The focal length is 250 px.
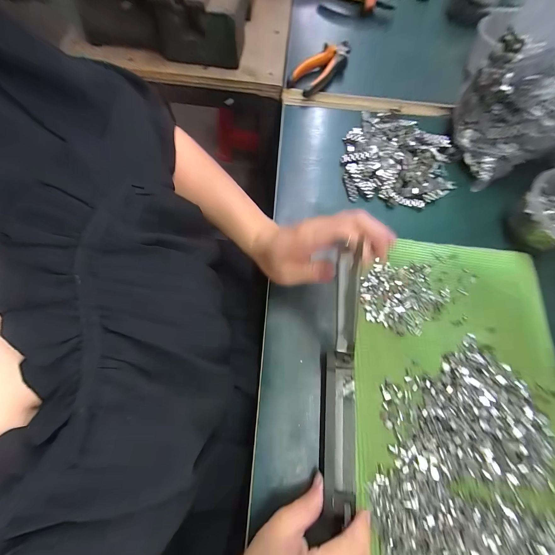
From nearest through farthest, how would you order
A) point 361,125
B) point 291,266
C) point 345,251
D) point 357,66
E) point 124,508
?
point 124,508 < point 345,251 < point 291,266 < point 361,125 < point 357,66

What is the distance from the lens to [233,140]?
584 millimetres

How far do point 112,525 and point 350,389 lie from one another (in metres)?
0.212

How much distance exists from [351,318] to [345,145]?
0.301 m

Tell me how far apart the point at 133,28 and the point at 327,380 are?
68.5 cm

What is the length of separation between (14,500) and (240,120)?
60.6cm

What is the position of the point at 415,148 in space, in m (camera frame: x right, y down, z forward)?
(0.210, -0.197, 0.380)

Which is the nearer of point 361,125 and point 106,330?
point 106,330

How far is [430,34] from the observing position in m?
0.598

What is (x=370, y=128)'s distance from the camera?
41.2cm

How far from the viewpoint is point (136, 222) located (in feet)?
0.601

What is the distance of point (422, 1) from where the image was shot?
0.569 meters

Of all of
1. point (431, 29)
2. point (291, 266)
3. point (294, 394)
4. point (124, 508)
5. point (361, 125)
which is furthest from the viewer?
point (431, 29)

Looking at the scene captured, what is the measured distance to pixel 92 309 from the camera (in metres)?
0.152

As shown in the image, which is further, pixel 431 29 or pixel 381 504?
pixel 431 29

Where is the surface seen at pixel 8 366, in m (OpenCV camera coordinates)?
(-0.145, 0.048, 0.134)

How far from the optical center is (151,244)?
0.599 ft

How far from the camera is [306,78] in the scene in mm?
436

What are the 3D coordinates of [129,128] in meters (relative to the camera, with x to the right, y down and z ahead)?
(-0.128, -0.129, 0.216)

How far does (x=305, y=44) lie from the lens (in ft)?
1.861

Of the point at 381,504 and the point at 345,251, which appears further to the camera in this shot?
the point at 381,504

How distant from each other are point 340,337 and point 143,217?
20.6 cm

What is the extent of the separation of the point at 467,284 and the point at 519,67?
28.7 centimetres
